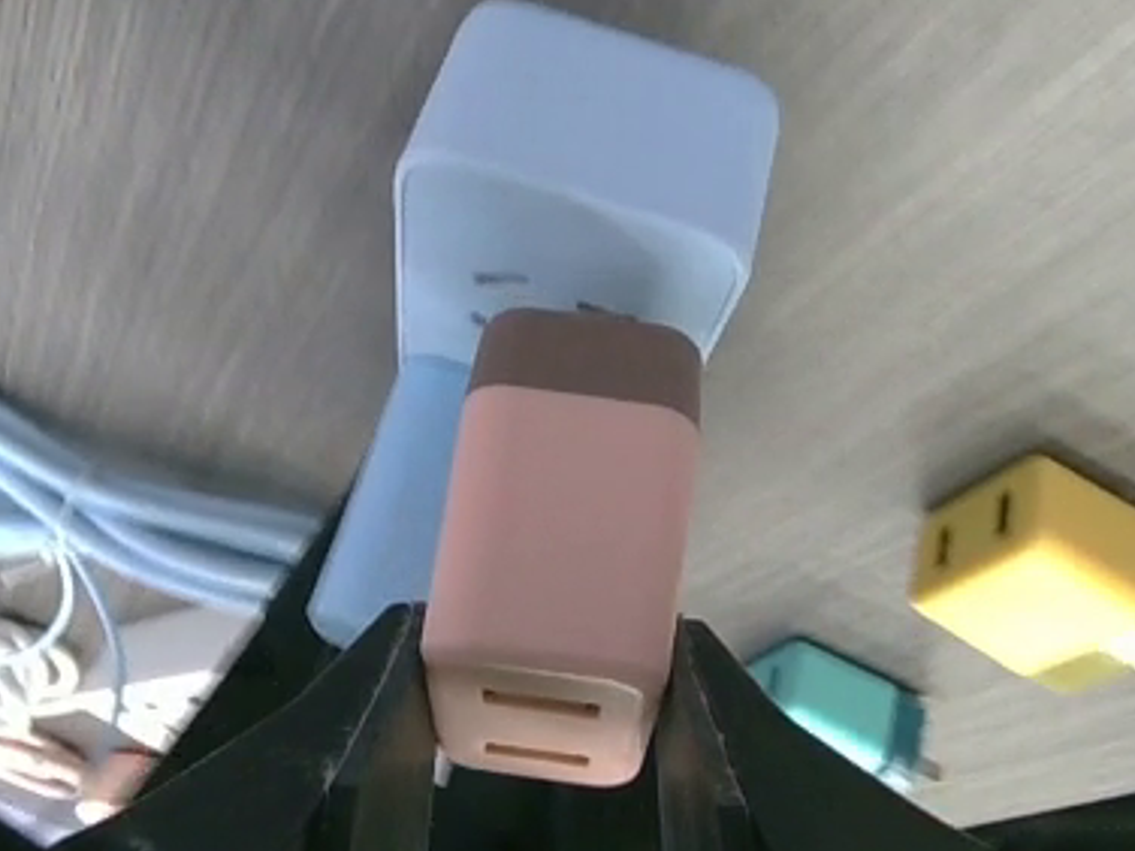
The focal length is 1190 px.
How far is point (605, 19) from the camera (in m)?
0.188
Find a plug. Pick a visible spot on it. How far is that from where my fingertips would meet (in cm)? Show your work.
Where the fingertips would meet: at (549, 633), depth ≈ 14.9 cm
Plug: at (562, 493), depth ≈ 12.4 cm
Forward = object depth − fingertip depth = 12.4 − 14.9 = -2.5 cm
Right of the fingertips ≈ 0.2 cm
Down from the fingertips ≈ -1.8 cm
Straight-line distance = √(forward² + right² + down²) = √((-2.5)² + 0.2² + (-1.8)²) = 3.1 cm
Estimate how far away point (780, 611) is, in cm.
32.0
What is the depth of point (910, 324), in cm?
22.3
